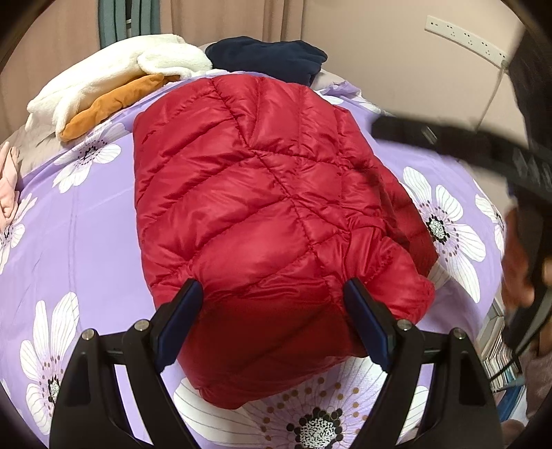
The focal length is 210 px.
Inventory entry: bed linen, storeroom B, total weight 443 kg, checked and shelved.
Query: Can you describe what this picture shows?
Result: A puffy red quilted item lies on a bed with a flowered cover, with folded soft items behind it and dark gripper parts in the foreground.
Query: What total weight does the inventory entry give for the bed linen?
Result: The entry gives a total weight of 443 kg.
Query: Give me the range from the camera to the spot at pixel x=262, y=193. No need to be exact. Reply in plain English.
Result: Roughly 13 cm.
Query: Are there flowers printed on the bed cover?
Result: Yes, the bed cover has large daisy-like flowers on it.
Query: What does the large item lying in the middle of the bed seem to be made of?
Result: Shiny, padded fabric
